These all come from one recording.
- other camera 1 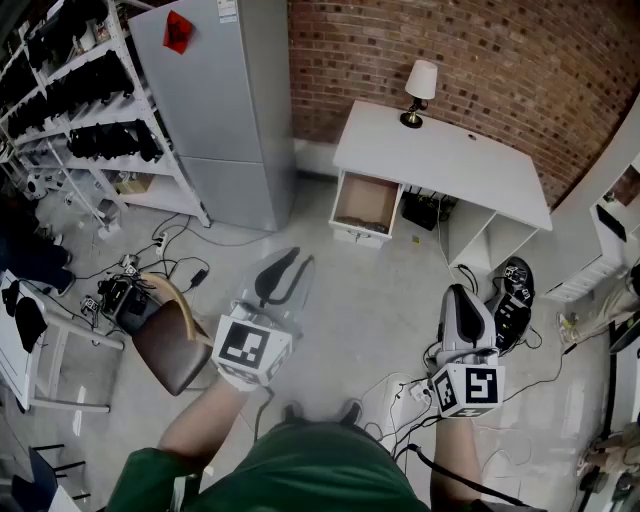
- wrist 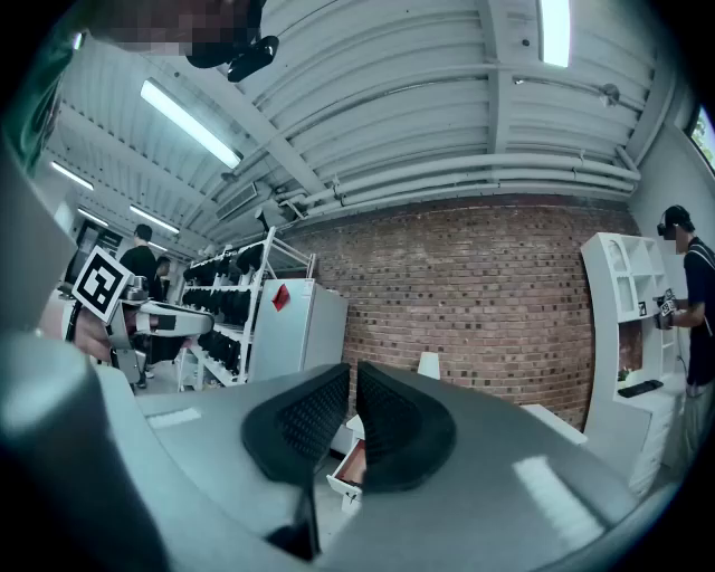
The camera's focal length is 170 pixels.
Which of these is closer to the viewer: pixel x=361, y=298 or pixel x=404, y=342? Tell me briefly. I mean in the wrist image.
It looks like pixel x=404, y=342 is nearer.
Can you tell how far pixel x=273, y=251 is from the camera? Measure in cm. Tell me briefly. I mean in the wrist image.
153 centimeters.
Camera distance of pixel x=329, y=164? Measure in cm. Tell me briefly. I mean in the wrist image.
The camera is 165 centimeters from pixel x=329, y=164.
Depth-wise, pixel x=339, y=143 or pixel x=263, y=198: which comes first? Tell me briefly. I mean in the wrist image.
Pixel x=339, y=143, it seems.
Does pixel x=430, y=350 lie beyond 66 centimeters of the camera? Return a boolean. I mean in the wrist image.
True
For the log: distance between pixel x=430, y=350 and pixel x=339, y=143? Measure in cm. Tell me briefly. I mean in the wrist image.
Around 200 centimeters.
